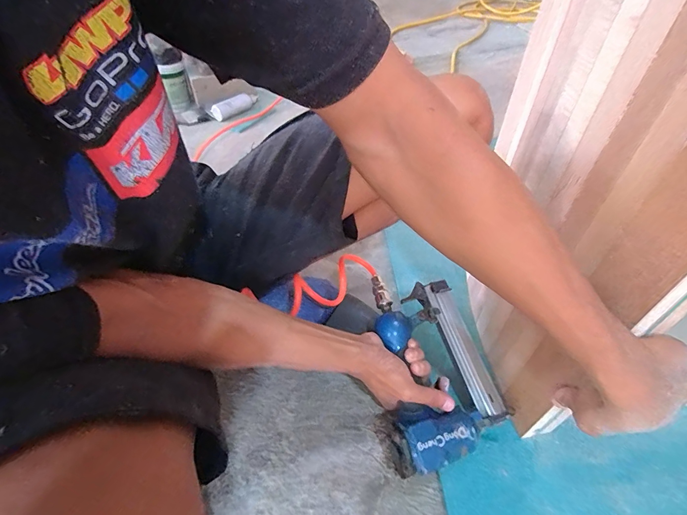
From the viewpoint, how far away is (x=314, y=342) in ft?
1.340

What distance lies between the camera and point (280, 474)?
45.2 centimetres

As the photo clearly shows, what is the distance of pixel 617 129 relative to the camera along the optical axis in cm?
28.5

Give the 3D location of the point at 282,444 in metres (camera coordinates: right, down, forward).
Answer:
(-0.081, 0.248, 0.476)

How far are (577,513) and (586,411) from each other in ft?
0.682

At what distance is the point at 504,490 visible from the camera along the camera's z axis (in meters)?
0.431

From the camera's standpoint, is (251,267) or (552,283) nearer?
(552,283)

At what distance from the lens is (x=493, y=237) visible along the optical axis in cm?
23.5

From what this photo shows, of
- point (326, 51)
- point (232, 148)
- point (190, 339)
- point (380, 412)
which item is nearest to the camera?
point (326, 51)

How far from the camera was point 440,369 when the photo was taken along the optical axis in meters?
0.550

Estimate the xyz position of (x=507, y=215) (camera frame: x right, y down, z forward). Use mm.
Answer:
(105, -27, 228)

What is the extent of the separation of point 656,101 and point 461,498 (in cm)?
43.9

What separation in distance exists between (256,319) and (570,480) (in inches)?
16.88

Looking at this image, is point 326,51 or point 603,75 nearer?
point 326,51

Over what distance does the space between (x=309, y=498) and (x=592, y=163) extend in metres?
0.472

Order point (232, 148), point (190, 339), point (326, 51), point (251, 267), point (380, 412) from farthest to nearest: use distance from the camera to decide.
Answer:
point (232, 148)
point (380, 412)
point (251, 267)
point (190, 339)
point (326, 51)

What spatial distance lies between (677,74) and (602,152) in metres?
0.075

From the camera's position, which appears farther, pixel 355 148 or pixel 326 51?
pixel 355 148

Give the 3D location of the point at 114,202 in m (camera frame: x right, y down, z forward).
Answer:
(-0.166, -0.040, 0.260)

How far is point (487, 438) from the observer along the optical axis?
18.48 inches

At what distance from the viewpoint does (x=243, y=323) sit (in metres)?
0.358

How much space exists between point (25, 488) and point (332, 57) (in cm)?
23.5

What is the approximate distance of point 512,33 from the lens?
1.864 meters
